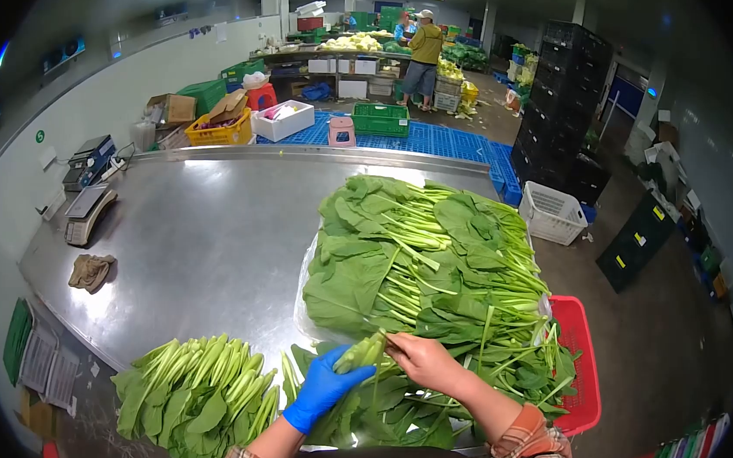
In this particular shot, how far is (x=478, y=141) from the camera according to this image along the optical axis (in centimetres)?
283.1

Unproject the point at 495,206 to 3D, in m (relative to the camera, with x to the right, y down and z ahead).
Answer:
(0.349, -0.061, 0.661)

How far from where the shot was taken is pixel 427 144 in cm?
261.9

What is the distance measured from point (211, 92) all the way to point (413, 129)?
222.3 centimetres

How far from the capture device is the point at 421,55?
3.097 m

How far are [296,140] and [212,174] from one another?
1.705m

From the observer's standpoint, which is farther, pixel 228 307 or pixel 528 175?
pixel 528 175

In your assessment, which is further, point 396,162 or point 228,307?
point 396,162

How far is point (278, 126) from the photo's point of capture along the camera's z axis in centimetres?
243.5

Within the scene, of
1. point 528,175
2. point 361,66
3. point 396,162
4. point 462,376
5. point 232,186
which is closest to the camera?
point 462,376

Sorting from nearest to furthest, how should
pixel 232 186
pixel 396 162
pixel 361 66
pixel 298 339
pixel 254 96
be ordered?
pixel 298 339, pixel 232 186, pixel 396 162, pixel 254 96, pixel 361 66

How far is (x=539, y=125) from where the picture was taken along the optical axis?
5.969 feet

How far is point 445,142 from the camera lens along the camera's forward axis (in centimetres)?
271.1

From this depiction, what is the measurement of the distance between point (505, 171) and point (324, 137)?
1912 millimetres

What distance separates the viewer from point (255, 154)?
3.820 feet

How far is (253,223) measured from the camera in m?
0.850

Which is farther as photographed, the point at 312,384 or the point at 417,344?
the point at 417,344

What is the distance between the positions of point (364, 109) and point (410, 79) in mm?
1026

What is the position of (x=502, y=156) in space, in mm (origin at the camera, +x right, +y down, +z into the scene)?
(1504, -809, 2608)

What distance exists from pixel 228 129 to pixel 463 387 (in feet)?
7.382

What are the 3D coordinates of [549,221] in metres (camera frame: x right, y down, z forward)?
(1.516, -0.064, 1.831)

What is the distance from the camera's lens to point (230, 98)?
197.7 cm

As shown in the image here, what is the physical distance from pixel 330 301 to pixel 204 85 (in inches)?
110.64
